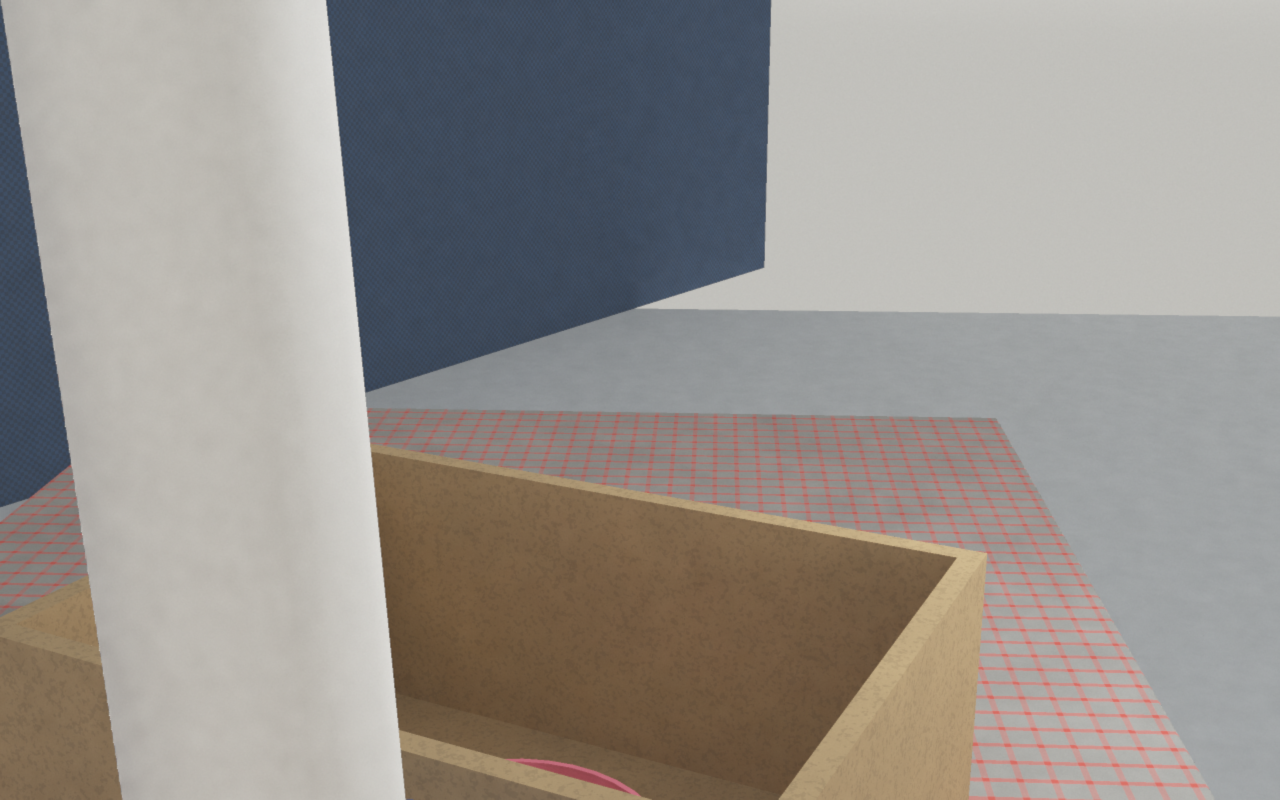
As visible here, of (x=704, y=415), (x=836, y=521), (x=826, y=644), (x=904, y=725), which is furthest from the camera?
(x=704, y=415)

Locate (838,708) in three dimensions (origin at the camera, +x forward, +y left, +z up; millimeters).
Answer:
(830, -111, -172)

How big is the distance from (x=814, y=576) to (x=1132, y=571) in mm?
2447

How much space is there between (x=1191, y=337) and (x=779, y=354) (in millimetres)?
1381

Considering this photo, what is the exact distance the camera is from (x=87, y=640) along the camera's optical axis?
2.429 ft

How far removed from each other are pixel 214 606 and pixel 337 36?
148.70 inches

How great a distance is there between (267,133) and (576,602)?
565 mm

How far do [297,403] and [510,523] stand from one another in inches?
20.71

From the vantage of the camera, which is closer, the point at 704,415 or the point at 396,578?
the point at 396,578

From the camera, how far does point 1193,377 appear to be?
441.7 cm

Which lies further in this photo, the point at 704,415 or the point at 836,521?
the point at 704,415

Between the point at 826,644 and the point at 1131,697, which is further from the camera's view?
the point at 1131,697

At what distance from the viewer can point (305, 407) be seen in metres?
0.379

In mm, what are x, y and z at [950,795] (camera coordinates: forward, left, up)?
(777, -162, -207)

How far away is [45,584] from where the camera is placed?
3.771ft

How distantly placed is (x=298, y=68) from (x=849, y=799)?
37.6 centimetres

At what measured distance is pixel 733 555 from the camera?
83.4 cm

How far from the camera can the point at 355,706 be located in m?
0.406

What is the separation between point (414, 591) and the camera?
94.7 cm

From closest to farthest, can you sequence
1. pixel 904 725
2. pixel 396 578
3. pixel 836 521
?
pixel 904 725, pixel 396 578, pixel 836 521

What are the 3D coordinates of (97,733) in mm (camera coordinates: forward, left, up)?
(672, 245, -151)

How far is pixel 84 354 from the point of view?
0.368 metres

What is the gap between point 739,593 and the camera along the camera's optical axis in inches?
33.01
